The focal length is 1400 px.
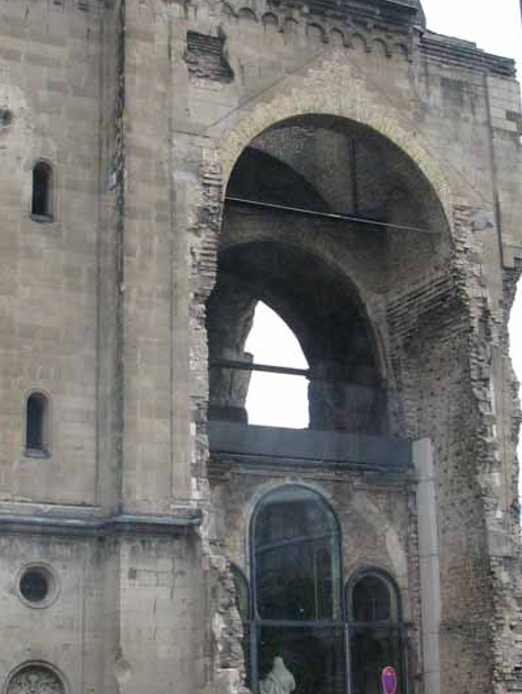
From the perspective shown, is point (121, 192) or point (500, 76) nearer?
point (121, 192)

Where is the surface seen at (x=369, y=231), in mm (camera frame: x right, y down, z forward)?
(2720, -2889, 35057)

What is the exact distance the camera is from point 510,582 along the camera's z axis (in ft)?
99.2

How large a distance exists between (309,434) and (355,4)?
10145mm

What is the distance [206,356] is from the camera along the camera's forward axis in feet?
91.0

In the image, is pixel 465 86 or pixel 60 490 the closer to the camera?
pixel 60 490

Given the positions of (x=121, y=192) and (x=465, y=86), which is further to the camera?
(x=465, y=86)

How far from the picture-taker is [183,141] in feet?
95.2

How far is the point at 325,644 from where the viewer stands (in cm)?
3156

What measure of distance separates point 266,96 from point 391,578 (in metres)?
11.4

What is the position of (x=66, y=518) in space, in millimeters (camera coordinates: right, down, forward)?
(-3661, 3215, 26228)

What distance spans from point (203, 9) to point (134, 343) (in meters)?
8.36

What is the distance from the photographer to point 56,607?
2596 centimetres

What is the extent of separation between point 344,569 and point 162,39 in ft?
40.7

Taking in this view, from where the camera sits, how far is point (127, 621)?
1005 inches

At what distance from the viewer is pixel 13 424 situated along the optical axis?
26.5 m

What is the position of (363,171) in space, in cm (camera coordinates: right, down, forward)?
(248, -427, 3401)

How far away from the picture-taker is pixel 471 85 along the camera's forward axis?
3396cm

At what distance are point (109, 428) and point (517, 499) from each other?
32.1 ft

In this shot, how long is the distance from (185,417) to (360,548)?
7.11m

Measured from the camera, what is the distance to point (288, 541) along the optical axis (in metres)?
31.3
